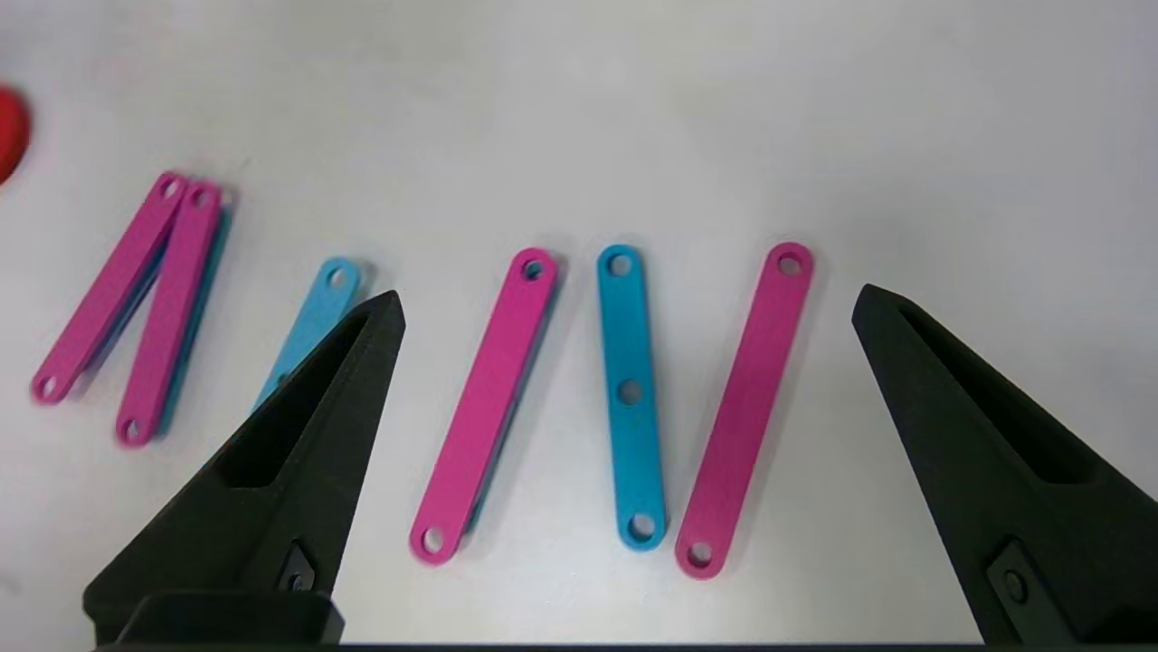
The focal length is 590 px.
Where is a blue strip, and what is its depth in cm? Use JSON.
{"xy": [637, 465], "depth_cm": 21.7}
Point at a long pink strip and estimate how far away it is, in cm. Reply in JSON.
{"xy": [186, 254], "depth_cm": 27.5}
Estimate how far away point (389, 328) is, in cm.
11.9
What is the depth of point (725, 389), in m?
0.216
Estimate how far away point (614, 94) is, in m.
0.256
